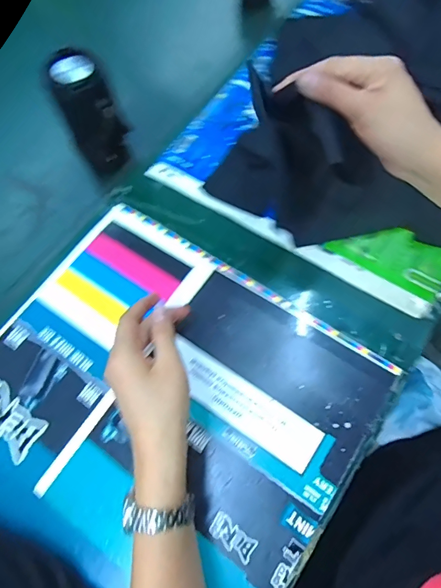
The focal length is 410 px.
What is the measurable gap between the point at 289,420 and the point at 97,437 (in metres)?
0.185

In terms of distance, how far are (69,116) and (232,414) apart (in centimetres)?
36.6

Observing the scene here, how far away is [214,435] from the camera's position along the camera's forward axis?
1.280 ft

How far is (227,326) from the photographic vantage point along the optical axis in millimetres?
433

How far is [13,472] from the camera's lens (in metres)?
0.384

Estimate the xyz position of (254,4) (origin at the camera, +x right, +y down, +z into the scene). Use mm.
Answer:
(53, -451, 640)

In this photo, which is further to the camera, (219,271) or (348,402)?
(219,271)

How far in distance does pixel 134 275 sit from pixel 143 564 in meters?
0.276

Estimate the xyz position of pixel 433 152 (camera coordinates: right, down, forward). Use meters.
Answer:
(0.171, -0.114, 0.329)

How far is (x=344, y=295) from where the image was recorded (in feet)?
1.438

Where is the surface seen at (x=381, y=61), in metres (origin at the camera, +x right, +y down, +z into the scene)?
(0.130, -0.188, 0.332)

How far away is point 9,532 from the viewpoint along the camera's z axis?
13.85 inches

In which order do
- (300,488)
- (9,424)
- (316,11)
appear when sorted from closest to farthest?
(300,488)
(9,424)
(316,11)

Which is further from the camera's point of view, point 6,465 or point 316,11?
point 316,11

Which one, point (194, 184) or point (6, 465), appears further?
point (194, 184)

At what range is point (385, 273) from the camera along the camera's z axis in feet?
1.455

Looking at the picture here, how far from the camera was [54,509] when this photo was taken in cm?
36.7

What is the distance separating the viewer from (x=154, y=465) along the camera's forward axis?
30.6 cm

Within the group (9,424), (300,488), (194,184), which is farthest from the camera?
(194,184)

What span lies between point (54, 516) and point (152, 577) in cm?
12.2

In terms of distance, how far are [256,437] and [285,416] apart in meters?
0.034

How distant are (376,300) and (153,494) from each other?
0.288 metres

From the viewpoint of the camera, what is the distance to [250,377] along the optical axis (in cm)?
40.8
